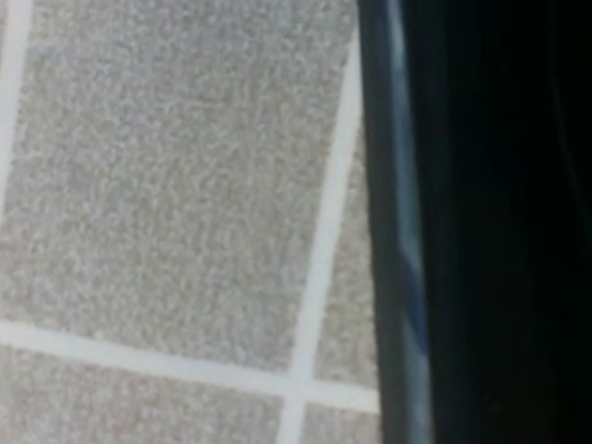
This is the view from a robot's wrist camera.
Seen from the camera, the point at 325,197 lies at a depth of 14 cm.
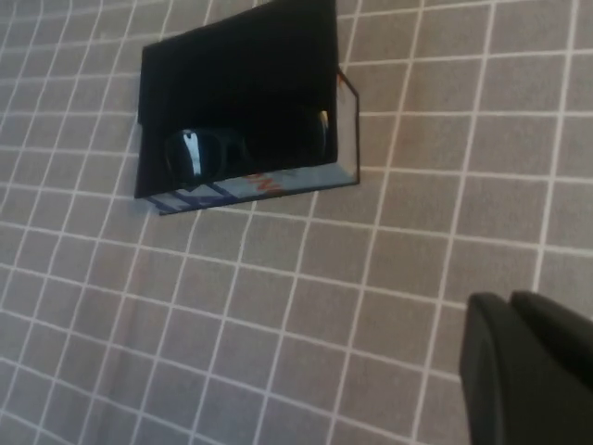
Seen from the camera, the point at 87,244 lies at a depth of 47 cm.
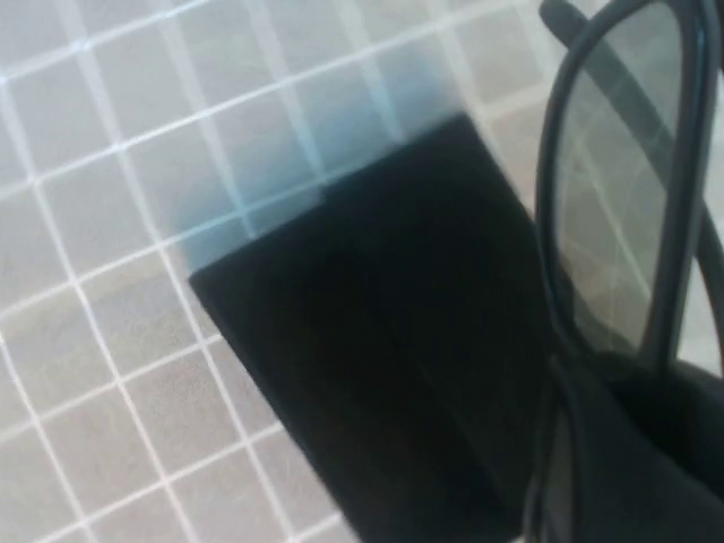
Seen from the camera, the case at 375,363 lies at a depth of 30 cm.
